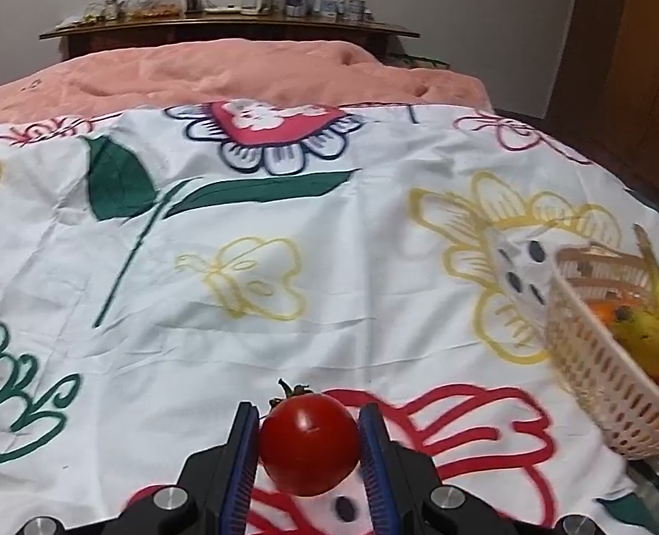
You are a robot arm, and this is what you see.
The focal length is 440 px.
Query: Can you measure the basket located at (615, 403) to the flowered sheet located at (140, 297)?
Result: about 27.4 centimetres
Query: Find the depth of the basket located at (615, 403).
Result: about 19.0 centimetres
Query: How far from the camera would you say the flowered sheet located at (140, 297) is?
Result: about 23.7 centimetres
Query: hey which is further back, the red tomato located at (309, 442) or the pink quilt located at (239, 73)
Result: the pink quilt
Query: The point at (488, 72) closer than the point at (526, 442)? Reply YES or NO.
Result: NO
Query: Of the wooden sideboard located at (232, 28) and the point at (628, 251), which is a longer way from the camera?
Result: the wooden sideboard located at (232, 28)
